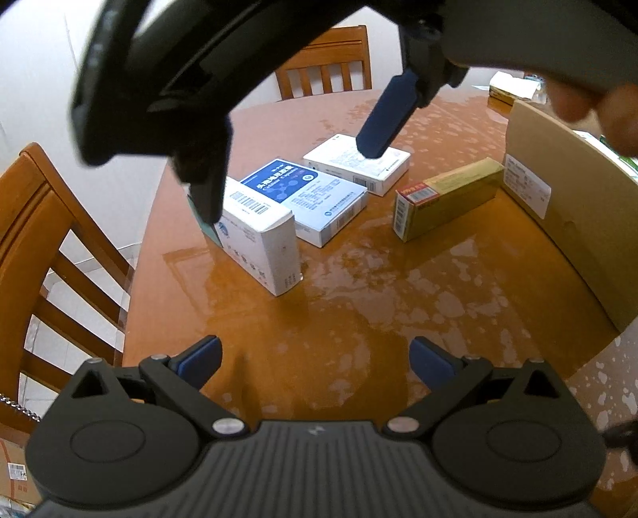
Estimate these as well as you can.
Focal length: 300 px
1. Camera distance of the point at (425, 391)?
15.2 centimeters
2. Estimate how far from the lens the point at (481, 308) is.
18.4 centimeters
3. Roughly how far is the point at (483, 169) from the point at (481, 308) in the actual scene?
13.6 centimeters
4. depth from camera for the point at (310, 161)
30.1 centimeters
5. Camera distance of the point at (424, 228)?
23.0 centimeters
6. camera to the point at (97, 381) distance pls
7.3 centimeters
